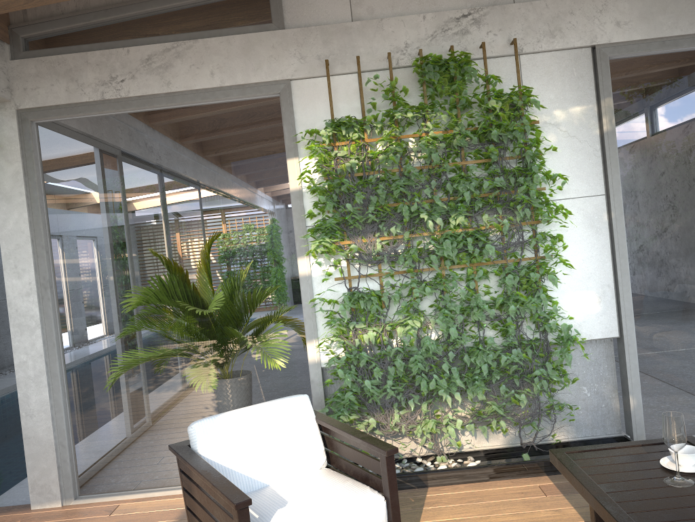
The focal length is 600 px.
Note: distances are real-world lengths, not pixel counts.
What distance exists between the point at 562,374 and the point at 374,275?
1.37 meters

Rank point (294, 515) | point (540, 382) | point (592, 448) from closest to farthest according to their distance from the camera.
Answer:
point (294, 515), point (592, 448), point (540, 382)

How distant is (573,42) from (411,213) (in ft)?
5.04

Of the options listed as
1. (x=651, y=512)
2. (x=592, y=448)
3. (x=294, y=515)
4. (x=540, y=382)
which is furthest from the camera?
(x=540, y=382)

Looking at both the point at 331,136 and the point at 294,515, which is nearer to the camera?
the point at 294,515

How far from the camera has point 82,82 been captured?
395 cm

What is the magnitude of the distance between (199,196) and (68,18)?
144cm

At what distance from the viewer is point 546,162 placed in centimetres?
395

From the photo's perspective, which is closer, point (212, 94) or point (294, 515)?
point (294, 515)

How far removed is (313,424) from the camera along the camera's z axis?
3.17m

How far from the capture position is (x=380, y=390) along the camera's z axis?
3.77 metres

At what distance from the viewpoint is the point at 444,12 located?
3.90m

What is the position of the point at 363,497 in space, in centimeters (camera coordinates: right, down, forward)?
(7, 106, 270)

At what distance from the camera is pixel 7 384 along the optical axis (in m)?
9.29

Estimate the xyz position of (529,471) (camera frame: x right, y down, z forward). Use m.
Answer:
(1.12, 1.29, 3.68)

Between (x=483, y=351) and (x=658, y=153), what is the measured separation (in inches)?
69.1

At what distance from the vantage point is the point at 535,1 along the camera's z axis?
12.8 ft

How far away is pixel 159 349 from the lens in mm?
4042

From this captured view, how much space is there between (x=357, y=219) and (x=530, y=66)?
152cm

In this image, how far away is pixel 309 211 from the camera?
151 inches

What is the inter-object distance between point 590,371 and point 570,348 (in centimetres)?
20

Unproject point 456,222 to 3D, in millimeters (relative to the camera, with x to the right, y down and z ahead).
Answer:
(685, -241, 3785)

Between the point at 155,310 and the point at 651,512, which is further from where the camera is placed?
the point at 155,310
